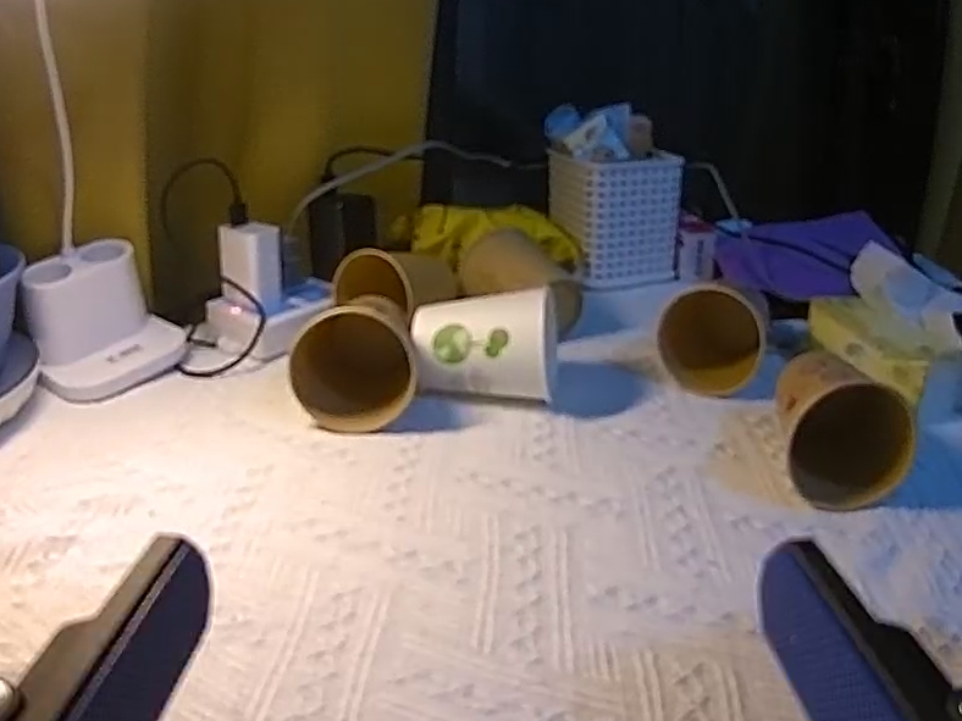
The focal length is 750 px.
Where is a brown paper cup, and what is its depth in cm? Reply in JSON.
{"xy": [350, 365], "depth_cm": 43.8}
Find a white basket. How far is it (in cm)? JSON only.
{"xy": [622, 210], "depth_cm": 63.5}
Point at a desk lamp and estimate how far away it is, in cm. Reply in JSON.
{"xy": [100, 343], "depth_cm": 47.2}
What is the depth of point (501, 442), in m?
0.419
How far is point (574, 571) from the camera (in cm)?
31.7
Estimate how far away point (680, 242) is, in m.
0.671
